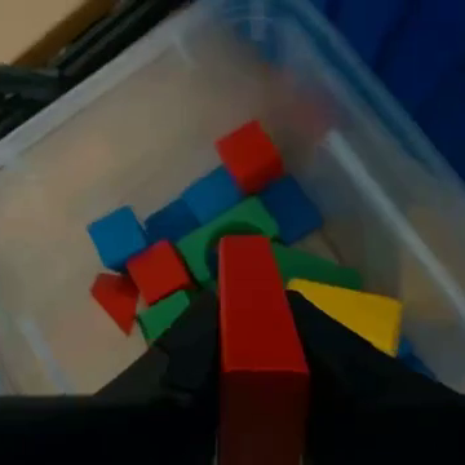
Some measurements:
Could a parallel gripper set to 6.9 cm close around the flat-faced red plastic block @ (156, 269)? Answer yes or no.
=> Yes.
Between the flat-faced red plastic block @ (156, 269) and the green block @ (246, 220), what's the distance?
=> 6.3 cm.
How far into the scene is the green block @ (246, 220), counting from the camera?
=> 26.4 cm.
